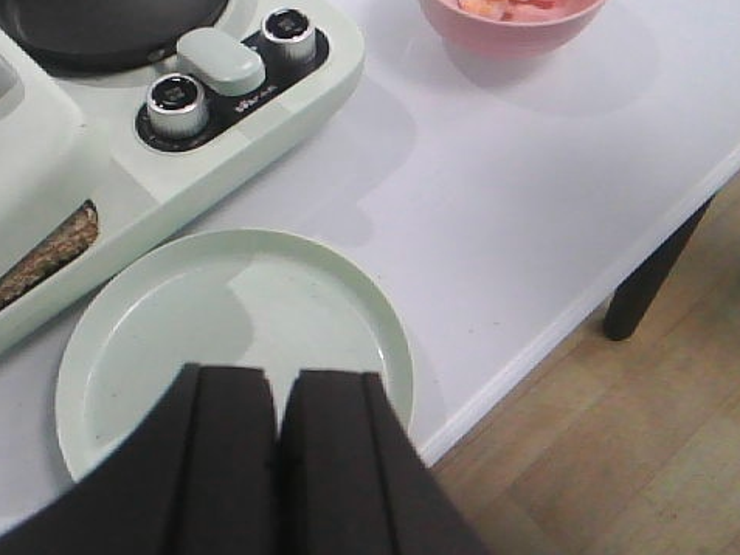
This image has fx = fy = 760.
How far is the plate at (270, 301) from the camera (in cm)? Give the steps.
True size ≈ 18.0 cm
Edges: (61, 368), (396, 315)
Apparent size = √((396 − 61)² + (368 − 315)²) = 339 px
Depth = focal length × true size / apparent size = 760 × 18.0 / 339 = 40.4 cm
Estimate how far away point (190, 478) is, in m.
0.09
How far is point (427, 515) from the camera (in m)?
0.08
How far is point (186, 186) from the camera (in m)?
0.41
